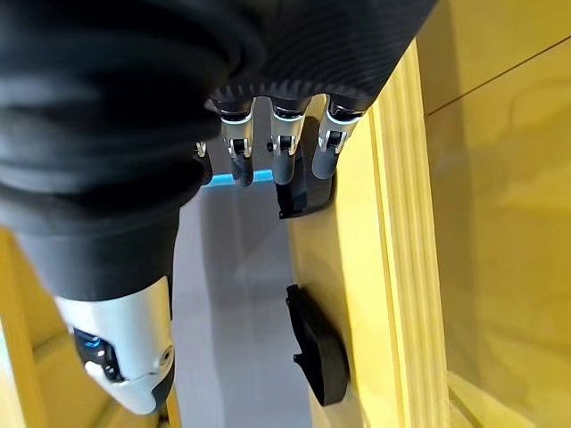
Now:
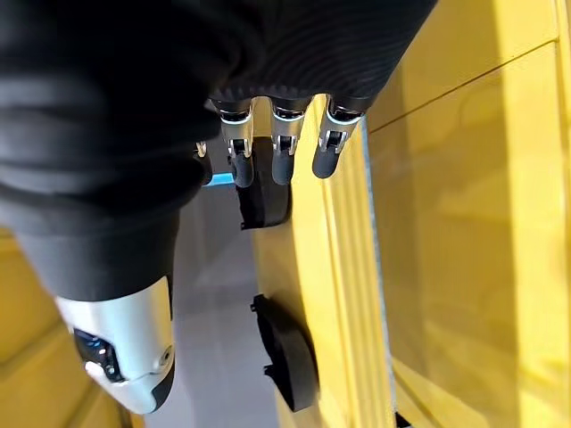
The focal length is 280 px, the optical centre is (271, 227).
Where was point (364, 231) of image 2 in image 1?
[420, 216]
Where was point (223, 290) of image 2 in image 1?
[259, 284]
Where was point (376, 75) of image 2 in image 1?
on the gripper
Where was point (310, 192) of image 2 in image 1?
[358, 174]
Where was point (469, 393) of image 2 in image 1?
[529, 408]
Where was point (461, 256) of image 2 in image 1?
[528, 254]
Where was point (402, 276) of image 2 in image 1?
[454, 277]
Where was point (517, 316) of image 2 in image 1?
out of view
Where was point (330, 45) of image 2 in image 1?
on the gripper
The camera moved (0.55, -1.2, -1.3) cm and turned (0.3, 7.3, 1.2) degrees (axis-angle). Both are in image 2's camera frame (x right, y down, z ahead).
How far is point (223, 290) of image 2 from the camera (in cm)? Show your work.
Match in image 1: (259, 284)
Lens distortion: small
With the camera's turn undone = (259, 284) rotated by (-0.3, -7.3, -1.2) degrees = (224, 287)
Disparity in y = 287 - 290 = -3 px, too small to triangulate
Depth by eye ≈ 99.8 cm
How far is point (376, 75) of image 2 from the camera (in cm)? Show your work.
Match in image 1: it moves with the camera, so can't triangulate
Depth by eye ≈ 8.4 cm
